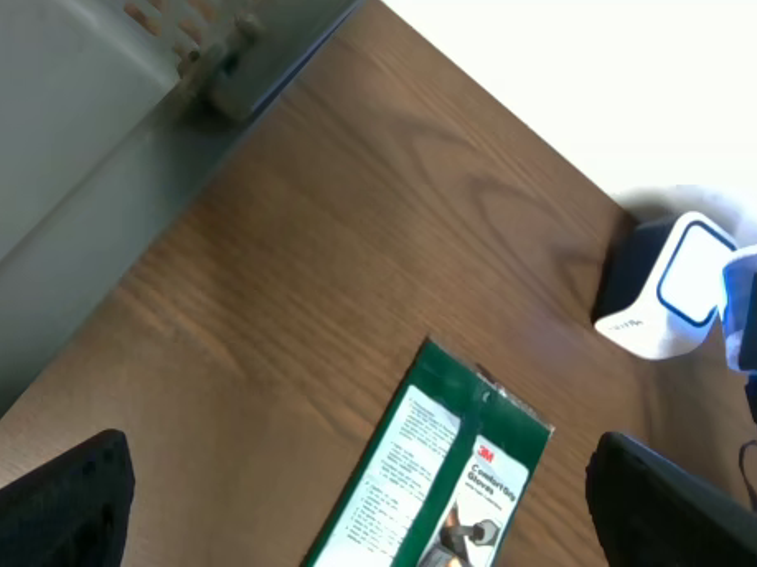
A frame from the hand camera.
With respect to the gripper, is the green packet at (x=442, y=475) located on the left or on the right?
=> Right.
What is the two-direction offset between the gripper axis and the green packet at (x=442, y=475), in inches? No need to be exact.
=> 2 in right, 10 in down.
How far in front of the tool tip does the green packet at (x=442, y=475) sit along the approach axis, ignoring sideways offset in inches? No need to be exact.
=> Approx. 9 in.
